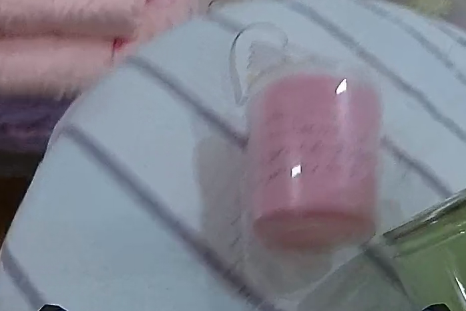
The longest side of the pink cup is approximately 8cm.
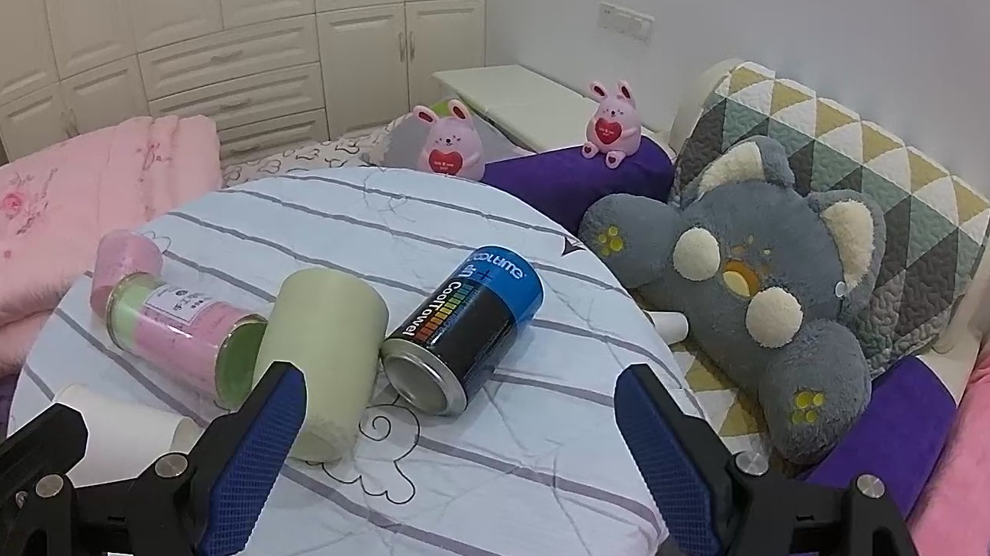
The longest side of the blue-black can is approximately 12cm.
